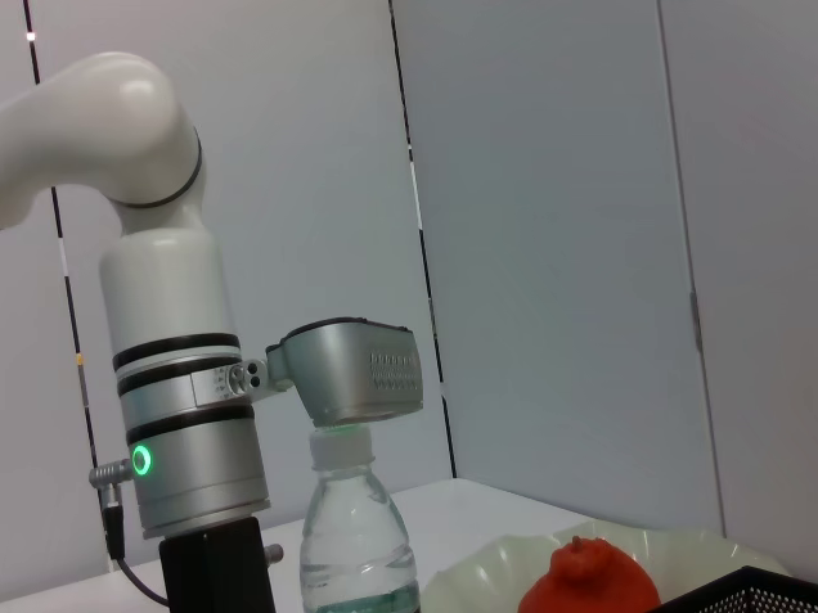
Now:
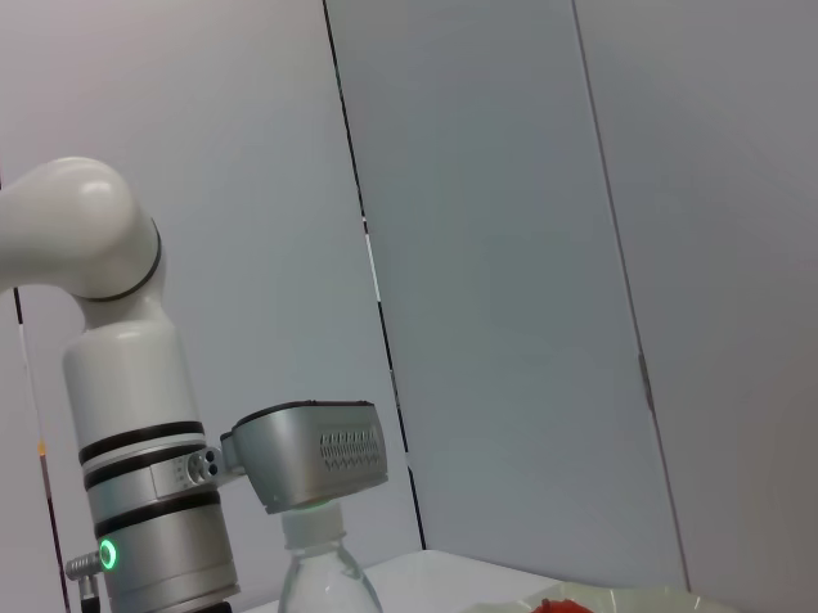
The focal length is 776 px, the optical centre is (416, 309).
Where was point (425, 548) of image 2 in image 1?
[455, 476]
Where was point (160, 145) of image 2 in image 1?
[201, 55]
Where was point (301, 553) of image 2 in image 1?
[328, 475]
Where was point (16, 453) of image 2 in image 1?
[54, 361]
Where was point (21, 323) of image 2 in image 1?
[60, 237]
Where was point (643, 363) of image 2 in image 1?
[695, 301]
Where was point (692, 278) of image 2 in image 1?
[756, 212]
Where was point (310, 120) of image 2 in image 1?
[357, 33]
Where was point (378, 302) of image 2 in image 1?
[420, 230]
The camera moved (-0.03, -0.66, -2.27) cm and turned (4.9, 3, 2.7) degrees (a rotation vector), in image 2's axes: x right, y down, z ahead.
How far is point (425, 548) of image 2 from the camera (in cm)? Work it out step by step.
In image 1: (455, 476)
Lens distortion: small
Without the rotation = (455, 476) rotated by (-4.9, -3, -2.7) degrees = (424, 545)
Shift in y = 545 - 548 = -3 px, too small to triangulate
Depth ≈ 98.9 cm
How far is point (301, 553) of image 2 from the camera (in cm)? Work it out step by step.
In image 1: (328, 475)
Lens distortion: small
Without the rotation = (328, 475) rotated by (-4.9, -3, -2.7) degrees = (294, 552)
Shift in x = 294 - 301 = -7 px, too small to triangulate
Depth ≈ 40.9 cm
